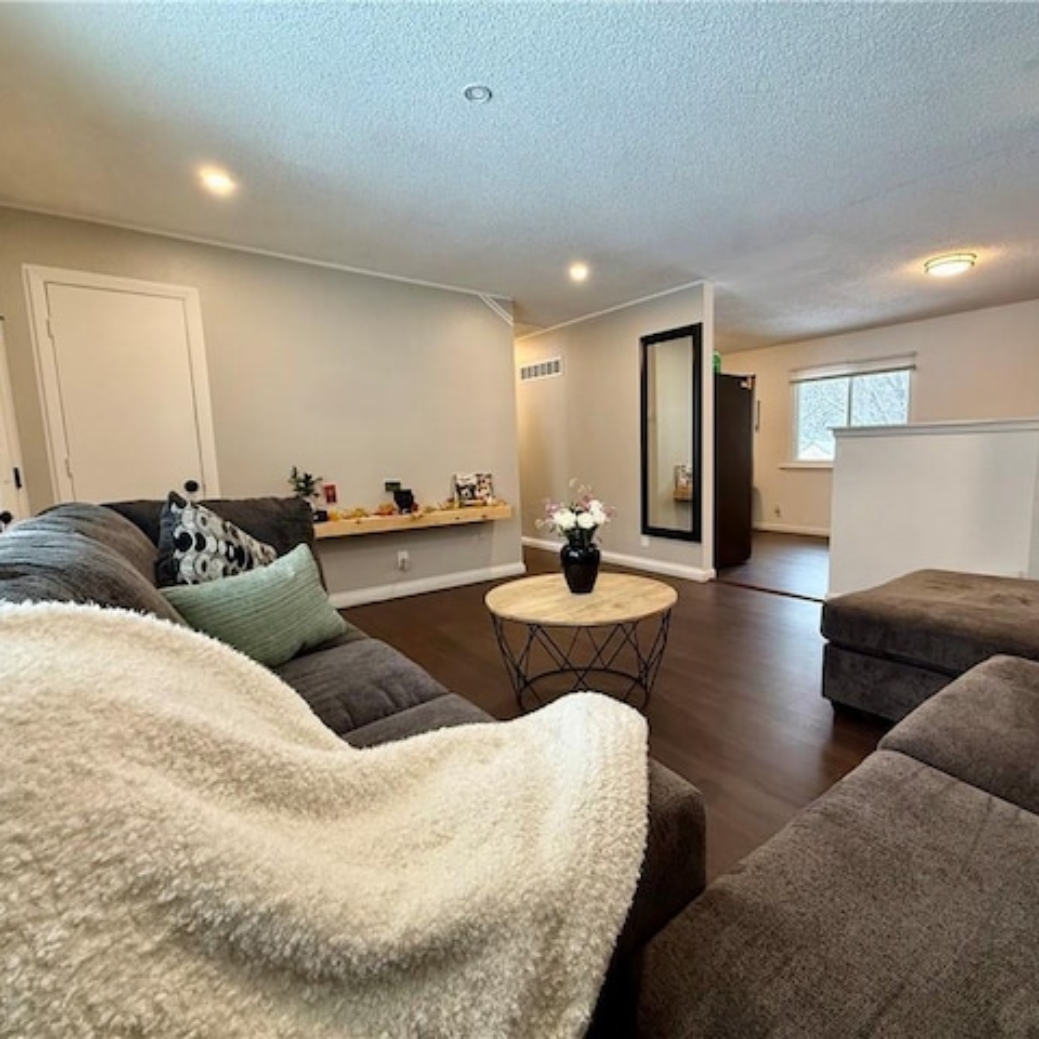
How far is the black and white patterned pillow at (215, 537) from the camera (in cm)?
176.1
